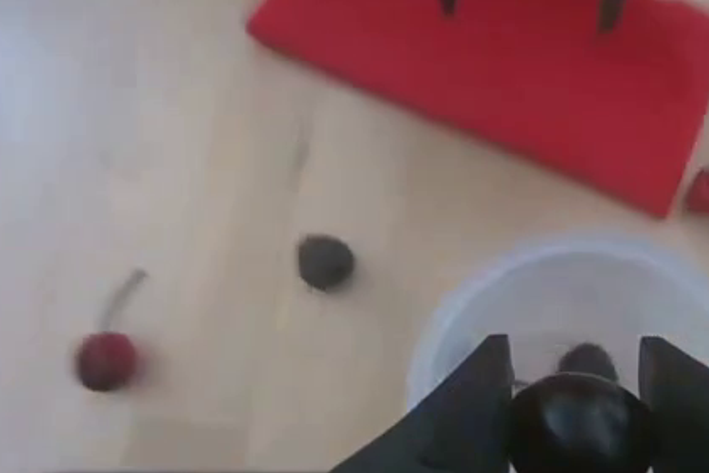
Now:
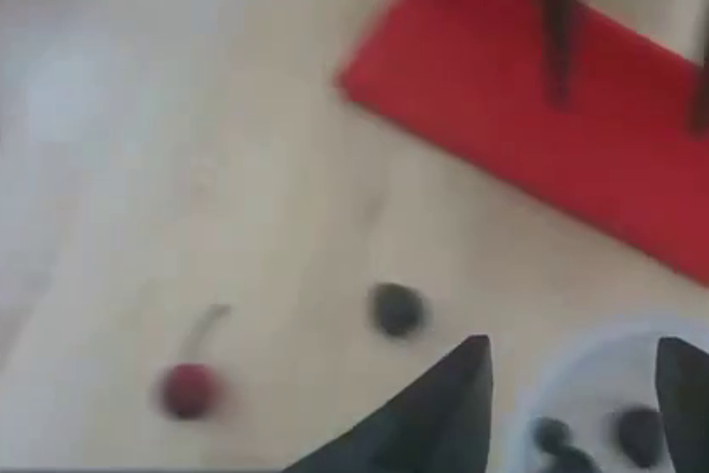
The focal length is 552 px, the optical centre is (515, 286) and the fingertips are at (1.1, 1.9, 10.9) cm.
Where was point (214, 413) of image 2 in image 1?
[136, 382]
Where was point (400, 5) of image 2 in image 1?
out of view
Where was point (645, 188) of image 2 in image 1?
[584, 118]
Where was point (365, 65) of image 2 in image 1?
[276, 6]
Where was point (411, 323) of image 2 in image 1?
[342, 275]
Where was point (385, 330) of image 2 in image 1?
[315, 284]
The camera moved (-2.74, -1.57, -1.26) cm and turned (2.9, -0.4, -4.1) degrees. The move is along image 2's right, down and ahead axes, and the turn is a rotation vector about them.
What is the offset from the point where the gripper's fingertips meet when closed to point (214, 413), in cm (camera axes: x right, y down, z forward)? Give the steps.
In image 1: (136, 382)
Lens distortion: small
Corrected for the turn = (136, 382) rotated by (-2.9, 0.4, 4.1) degrees = (131, 383)
Shift in x = 131 - 214 = -83 px
Pixels from centre = 131 - 515 = -384 px
Depth = (focal length * move right - pixels from centre * move ahead) / shift = (552 * (-2.74) - (-384) * (-1.26)) / (-83) = (-1512.48 - 483.84) / (-83) = -1996.32 / (-83) = 24.1 cm
Right of the camera = (x - centre x) * depth / focal length = (214 - 515) * 24.1 / 552 = -13.1 cm
Down from the camera = (y - centre y) * depth / focal length = (413 - 286) * 24.1 / 552 = 5.5 cm
Offset = (right, down, depth) - fingertips = (-13.1, 5.5, 24.1) - (1.1, 1.9, 10.9) = (-14.2, 3.6, 13.2) cm
Between the fingers? no
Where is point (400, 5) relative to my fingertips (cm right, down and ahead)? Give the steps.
In image 1: out of view, so can't triangulate
Estimated depth: about 29.9 cm
Right of the camera = (x - centre x) * depth / focal length = (400 - 515) * 29.9 / 552 = -6.2 cm
Down from the camera = (y - centre y) * depth / focal length = (5 - 286) * 29.9 / 552 = -15.2 cm
Offset = (right, down, depth) - fingertips = (-6.2, -15.2, 29.9) - (1.1, 1.9, 10.9) = (-7.3, -17.1, 19.0) cm
Between the fingers? no
